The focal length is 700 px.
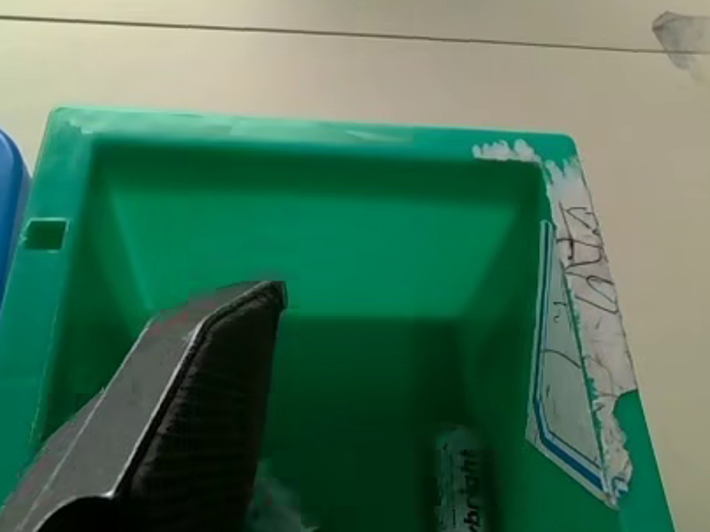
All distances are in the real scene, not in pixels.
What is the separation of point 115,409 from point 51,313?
8.0 cm

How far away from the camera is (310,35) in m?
0.308

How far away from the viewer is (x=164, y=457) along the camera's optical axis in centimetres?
6.2

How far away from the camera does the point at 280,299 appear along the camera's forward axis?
9.5 centimetres

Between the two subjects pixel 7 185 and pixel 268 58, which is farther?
pixel 268 58

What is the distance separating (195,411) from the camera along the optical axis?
0.225ft

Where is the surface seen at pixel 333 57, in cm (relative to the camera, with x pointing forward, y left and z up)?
(30.2, 0.9, 9.1)

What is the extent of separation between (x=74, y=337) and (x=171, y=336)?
79 millimetres

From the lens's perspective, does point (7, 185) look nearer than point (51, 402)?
No

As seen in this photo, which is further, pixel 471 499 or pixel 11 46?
pixel 11 46

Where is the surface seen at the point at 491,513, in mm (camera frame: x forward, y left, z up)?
(185, -37, -67)

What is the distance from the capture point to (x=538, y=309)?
16.8cm

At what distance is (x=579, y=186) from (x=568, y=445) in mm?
64

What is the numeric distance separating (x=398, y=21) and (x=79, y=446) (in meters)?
0.295

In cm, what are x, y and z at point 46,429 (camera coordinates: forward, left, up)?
(12.7, 5.4, -2.9)

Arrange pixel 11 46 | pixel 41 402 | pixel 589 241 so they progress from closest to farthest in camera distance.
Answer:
pixel 41 402 → pixel 589 241 → pixel 11 46

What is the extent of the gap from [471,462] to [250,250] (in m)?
0.085

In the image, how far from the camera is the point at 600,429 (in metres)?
0.135

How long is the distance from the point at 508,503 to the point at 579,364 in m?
0.055

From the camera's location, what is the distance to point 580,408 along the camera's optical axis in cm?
14.3

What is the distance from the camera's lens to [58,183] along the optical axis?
0.488ft

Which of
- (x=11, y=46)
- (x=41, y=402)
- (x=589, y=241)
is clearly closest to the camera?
(x=41, y=402)

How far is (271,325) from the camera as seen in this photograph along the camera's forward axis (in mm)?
90
